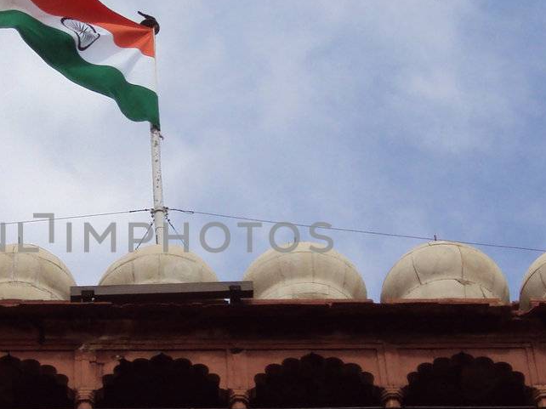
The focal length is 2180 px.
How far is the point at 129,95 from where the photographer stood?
74.7ft

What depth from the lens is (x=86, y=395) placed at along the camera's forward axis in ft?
58.0

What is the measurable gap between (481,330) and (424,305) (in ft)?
1.80

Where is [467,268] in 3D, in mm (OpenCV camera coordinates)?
(1696, 559, 19172)

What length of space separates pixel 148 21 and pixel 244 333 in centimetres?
606

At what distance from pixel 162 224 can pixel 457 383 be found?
351 centimetres

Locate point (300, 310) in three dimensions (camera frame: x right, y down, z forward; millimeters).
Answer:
(228, 880, 18041)

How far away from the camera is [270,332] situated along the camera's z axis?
18116 millimetres

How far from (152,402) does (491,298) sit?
3.05 m

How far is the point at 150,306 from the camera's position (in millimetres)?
18025

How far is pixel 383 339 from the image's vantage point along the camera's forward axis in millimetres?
18160

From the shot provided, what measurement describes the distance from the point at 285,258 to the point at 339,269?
49cm

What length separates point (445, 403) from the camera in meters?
19.1

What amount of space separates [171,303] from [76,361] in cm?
92

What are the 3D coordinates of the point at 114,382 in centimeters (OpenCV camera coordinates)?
(-136, 153, 1864)

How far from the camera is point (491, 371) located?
1847cm

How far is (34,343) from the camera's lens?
58.9ft

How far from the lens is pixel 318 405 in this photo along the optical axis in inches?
751
